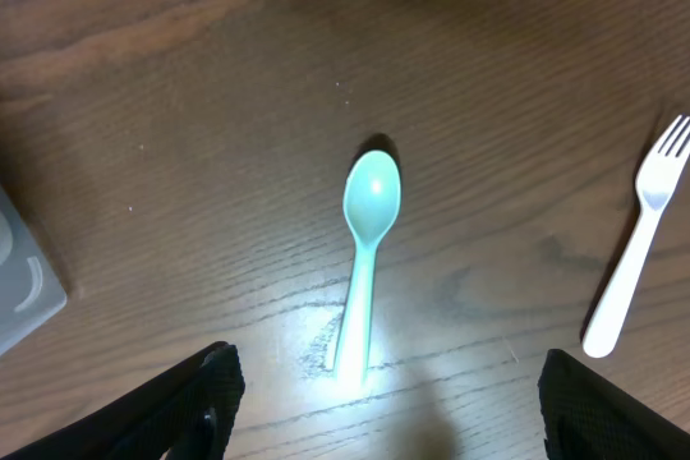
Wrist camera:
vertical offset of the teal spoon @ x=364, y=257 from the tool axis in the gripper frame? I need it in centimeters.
Down 4.8 cm

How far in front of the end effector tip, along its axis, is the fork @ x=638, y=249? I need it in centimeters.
15.6 cm

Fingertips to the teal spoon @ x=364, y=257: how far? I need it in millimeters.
155 mm

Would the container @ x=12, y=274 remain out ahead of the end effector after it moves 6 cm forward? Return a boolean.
True

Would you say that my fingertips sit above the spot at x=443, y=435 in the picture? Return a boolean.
True

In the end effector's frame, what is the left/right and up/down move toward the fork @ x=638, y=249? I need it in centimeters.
Right 15.6 cm, down 4.7 cm

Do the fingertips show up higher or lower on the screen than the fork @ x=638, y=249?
Lower

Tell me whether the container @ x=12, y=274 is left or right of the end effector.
Left

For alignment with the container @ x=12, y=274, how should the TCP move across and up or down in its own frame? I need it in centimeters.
Left 22.8 cm, down 5.8 cm

